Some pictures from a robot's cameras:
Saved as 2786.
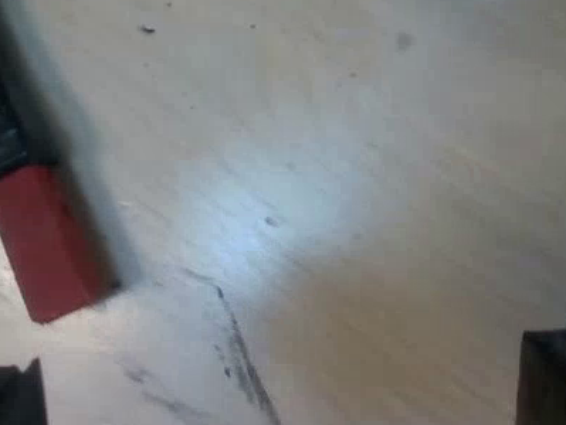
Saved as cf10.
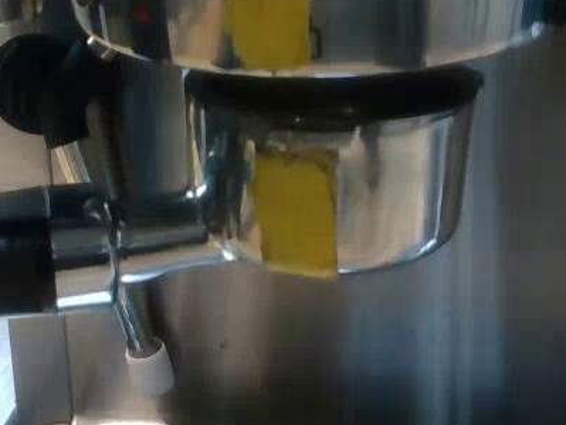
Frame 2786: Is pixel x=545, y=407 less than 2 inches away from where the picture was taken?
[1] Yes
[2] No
2
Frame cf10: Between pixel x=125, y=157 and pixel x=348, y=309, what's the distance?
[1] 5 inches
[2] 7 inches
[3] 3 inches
3
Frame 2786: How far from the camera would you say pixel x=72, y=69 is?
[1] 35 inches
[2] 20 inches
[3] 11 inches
3
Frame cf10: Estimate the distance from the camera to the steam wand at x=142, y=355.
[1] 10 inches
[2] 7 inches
1
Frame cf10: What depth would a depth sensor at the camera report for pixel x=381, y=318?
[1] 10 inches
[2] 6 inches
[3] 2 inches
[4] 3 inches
1
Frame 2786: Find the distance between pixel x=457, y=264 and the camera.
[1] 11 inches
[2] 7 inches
1
